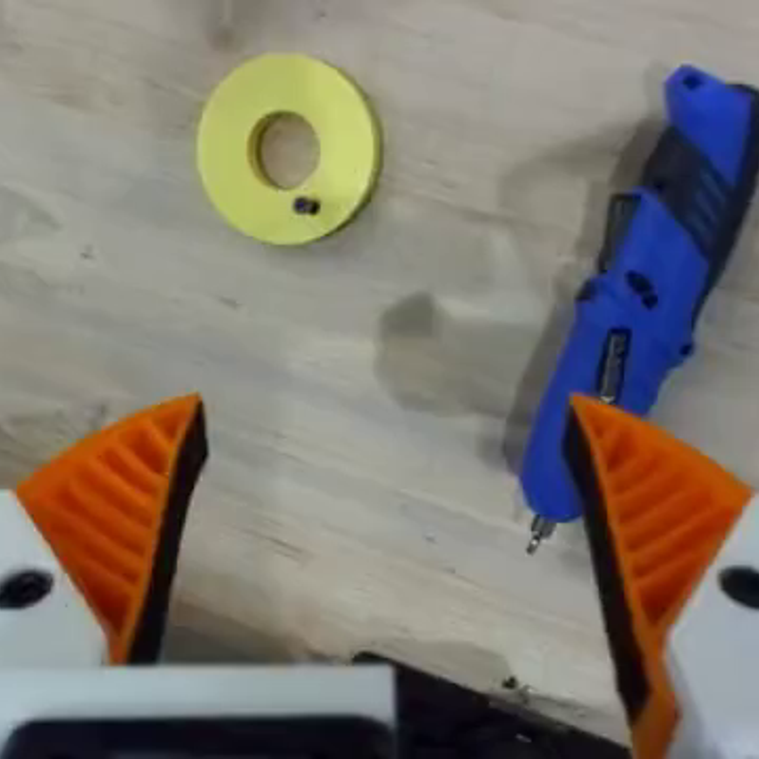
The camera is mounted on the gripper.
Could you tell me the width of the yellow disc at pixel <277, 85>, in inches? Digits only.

3.5

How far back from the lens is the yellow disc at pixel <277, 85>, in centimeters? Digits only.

36.0

